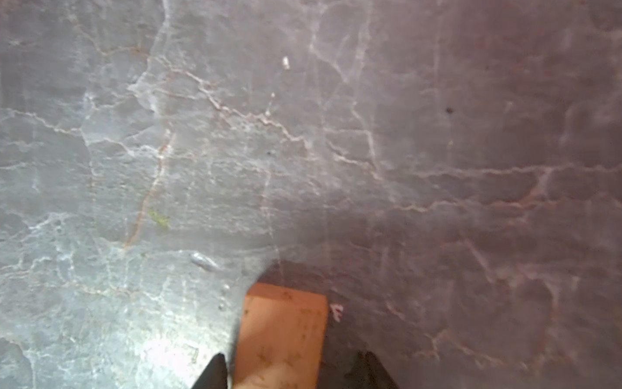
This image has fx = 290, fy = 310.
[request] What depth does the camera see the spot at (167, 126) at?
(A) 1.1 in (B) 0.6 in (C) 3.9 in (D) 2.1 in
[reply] (C)
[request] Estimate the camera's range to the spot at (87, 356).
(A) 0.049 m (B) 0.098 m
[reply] (B)
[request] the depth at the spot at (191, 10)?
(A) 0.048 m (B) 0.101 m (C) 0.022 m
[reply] (B)
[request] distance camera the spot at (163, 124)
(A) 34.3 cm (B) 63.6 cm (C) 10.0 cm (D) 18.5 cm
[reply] (C)
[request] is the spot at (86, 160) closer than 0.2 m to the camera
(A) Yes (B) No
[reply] (A)
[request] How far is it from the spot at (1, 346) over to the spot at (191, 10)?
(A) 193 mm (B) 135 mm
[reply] (B)
